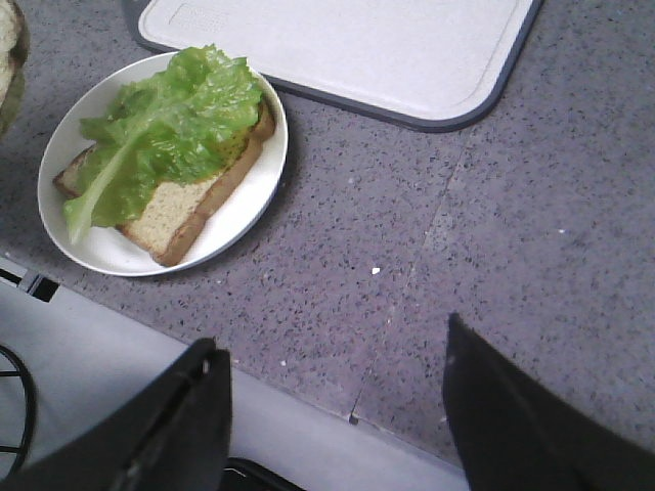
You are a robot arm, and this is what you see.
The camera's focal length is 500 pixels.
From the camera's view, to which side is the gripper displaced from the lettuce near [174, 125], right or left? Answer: Right.
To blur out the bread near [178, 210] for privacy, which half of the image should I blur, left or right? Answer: Left.
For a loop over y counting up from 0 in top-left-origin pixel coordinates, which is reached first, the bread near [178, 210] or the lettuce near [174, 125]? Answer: The lettuce.
